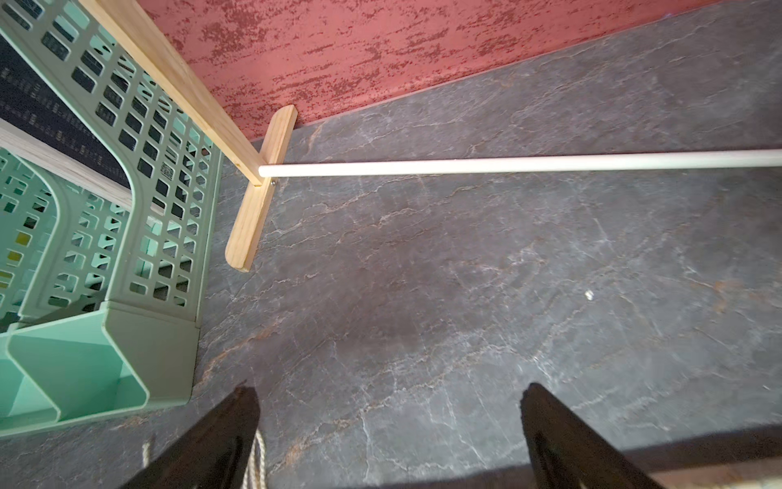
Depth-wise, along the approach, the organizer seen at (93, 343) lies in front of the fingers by 13 cm.
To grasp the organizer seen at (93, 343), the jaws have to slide left.
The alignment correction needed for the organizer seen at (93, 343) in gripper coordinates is 28 cm left and 11 cm down.
